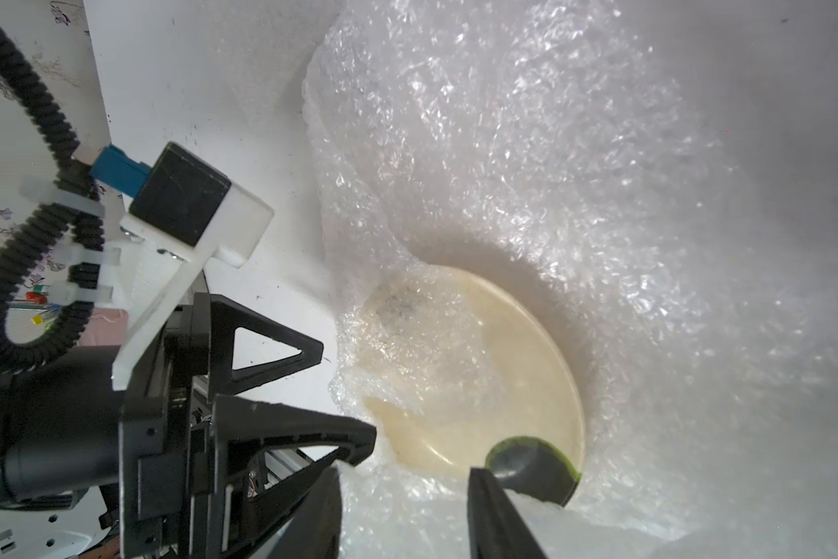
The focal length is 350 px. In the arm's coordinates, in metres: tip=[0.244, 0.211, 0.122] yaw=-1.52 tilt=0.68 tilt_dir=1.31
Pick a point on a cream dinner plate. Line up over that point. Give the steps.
Cream dinner plate: at (482, 369)
Going straight down, the gripper lands at: (536, 345)
Offset right in the picture: about -0.029 m
Offset up in the picture: about -0.023 m
Picture right, in the arm's axes = (cos(yaw), sin(yaw)) = (cos(-1.52), sin(-1.52)) = (0.051, -0.999)
Picture up, in the arm's axes = (-sin(yaw), cos(yaw)) = (0.999, 0.051)
Move = offset right * picture right + offset up * picture up = -0.029 * (0.051, -0.999) + (-0.023) * (0.999, 0.051) = (-0.024, 0.028) m
New position = tip + move = (0.244, 0.211) + (-0.024, 0.028) = (0.220, 0.239) m
Distance to move = sqrt((-0.024)^2 + 0.028^2) = 0.037 m
Lined up to begin with (within 0.02 m)? 0.037 >= 0.02, so no
